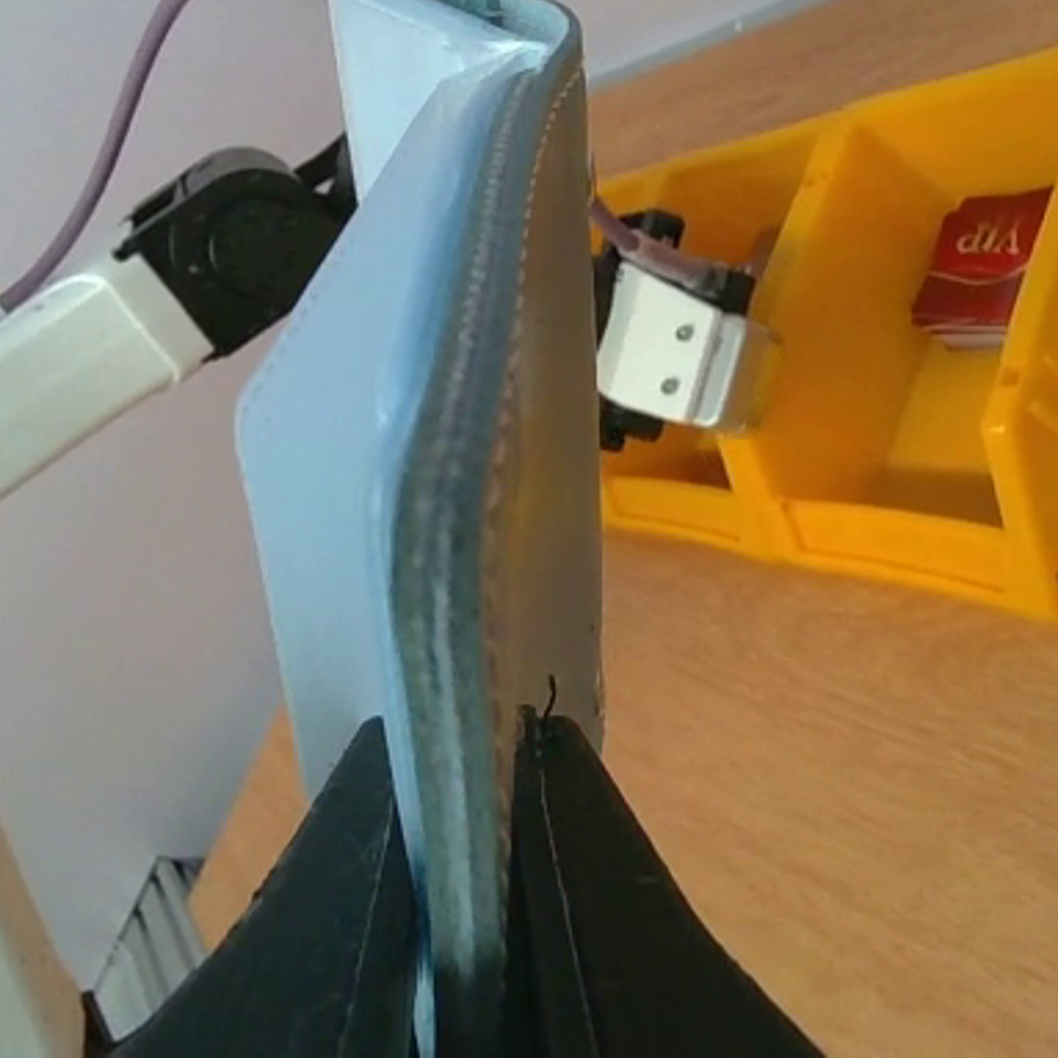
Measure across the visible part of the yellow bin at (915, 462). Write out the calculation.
Actual size ≈ 18.4 cm
Edge pixels: (915, 87), (915, 584)
Size in pixels = 584 − 87 = 497 px
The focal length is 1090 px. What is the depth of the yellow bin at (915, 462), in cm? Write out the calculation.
Distance from the camera = focal length × actual size / size in pixels = 1090 × 18.4 / 497 = 40.4 cm
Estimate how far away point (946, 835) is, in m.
0.35
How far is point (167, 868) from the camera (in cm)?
86.9
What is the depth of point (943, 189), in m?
0.44
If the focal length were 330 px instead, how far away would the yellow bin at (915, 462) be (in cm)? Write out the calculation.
Distance from the camera = focal length × actual size / size in pixels = 330 × 18.4 / 497 = 12.2 cm
